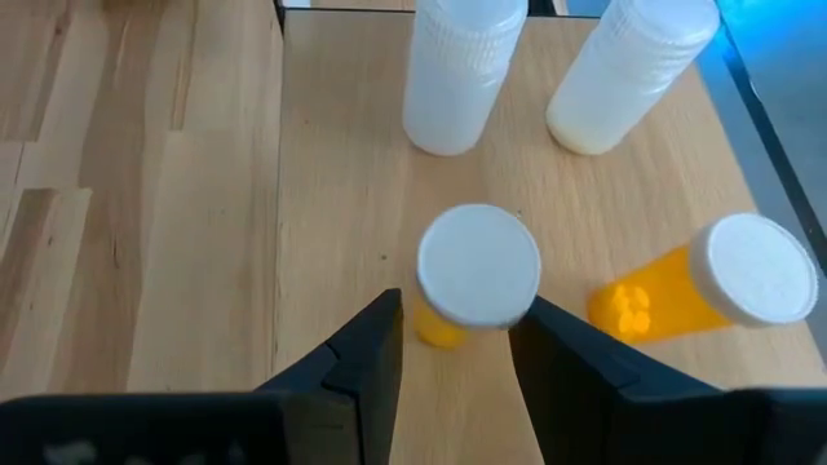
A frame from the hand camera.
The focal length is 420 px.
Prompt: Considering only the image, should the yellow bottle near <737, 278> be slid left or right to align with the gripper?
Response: left

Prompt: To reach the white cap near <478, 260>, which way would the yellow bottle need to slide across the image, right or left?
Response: left

